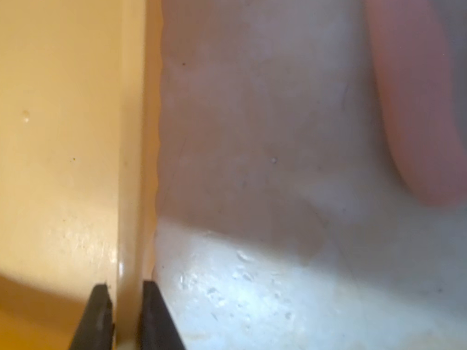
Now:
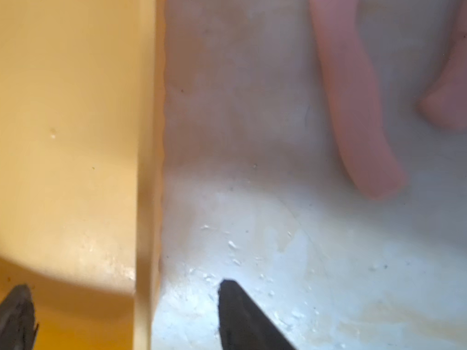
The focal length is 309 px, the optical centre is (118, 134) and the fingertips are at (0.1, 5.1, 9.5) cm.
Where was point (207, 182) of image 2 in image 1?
[212, 178]
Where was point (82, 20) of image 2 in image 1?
out of view
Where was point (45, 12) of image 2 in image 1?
out of view
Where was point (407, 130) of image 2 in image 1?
out of view
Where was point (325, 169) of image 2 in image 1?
[367, 164]
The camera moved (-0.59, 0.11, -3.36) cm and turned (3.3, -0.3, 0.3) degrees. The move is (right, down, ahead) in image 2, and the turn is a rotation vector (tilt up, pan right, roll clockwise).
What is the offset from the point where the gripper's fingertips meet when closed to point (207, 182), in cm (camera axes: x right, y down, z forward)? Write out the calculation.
Match in image 1: (212, 178)
Lens distortion: small
Without the rotation = (212, 178) rotated by (-3.3, 0.3, -0.3) degrees = (215, 196)
Parallax in y = 196 − 182 = 14 px
Pixels from centre = 196 − 134 = 62 px
Depth = (focal length × move down − pixels from centre × move ahead) / parallax = (309 × 0.11 − 62 × (-3.36)) / 14 = (33.99 − (-208.32)) / 14 = 242.31 / 14 = 17.3 cm
Right of the camera ≈ 4.9 cm
Down from the camera ≈ 2.5 cm
From the fingertips = (right, down, depth) − fingertips = (4.9, 2.5, 17.3) − (0.1, 5.1, 9.5) = (4.8, -2.6, 7.8) cm
Would closing now pinch that exact spot? no
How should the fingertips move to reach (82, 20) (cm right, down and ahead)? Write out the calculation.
Match in image 1: out of view, so can't triangulate
Estimated depth ≈ 18.7 cm
Right of the camera ≈ -2.2 cm
Down from the camera ≈ -6.4 cm
From the fingertips = (right, down, depth) − fingertips = (-2.2, -6.4, 18.7) − (0.1, 5.1, 9.5) = (-2.3, -11.5, 9.2) cm
Would closing now pinch that exact spot? no
